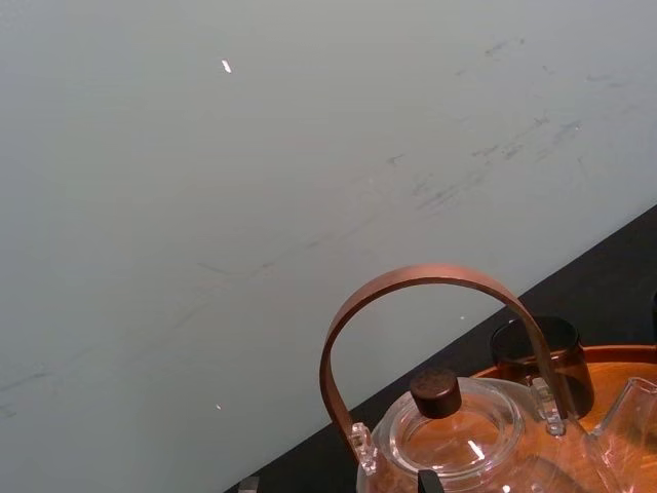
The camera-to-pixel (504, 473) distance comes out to 18.0 centimeters.
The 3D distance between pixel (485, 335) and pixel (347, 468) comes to 21.5 centimeters.
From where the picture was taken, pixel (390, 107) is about 41.7 centimeters away.
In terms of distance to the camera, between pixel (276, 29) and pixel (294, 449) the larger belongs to pixel (294, 449).
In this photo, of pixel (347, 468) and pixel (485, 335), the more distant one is pixel (485, 335).
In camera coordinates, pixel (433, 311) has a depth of 48.2 centimeters.
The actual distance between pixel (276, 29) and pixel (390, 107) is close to 13.3 centimeters.
